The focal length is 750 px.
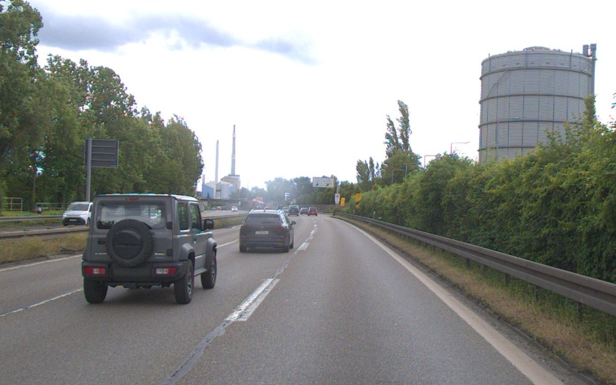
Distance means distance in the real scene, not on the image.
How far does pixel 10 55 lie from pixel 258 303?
1299 inches

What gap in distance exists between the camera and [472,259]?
15657 mm

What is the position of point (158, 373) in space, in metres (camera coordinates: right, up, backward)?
(-1.39, -1.61, -7.06)

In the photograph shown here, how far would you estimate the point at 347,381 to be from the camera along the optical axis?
22.0ft

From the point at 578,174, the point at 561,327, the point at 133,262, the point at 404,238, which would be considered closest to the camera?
the point at 561,327

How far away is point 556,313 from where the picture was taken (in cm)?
941

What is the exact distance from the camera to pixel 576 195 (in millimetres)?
10768

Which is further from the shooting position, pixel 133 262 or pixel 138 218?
pixel 138 218

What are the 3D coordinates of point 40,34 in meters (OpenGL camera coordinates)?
(-15.33, 8.67, -44.44)

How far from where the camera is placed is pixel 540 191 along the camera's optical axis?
39.6 ft

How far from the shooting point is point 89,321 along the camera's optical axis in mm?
10254

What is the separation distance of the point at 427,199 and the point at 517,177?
40.7 ft

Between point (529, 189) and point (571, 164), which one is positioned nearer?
point (571, 164)

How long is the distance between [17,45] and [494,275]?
37.4 meters

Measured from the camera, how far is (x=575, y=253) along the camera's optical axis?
1100 centimetres

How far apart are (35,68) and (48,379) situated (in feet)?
138

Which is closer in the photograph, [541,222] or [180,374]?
[180,374]

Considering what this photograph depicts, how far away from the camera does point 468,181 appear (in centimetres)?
2070

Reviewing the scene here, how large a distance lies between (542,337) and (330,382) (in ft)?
9.44

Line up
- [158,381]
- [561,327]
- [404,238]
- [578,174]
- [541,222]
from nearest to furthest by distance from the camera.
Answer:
1. [158,381]
2. [561,327]
3. [578,174]
4. [541,222]
5. [404,238]

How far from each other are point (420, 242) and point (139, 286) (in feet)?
56.0

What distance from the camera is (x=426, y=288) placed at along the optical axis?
582 inches

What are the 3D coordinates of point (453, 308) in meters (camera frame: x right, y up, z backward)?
(2.32, -1.76, -11.73)
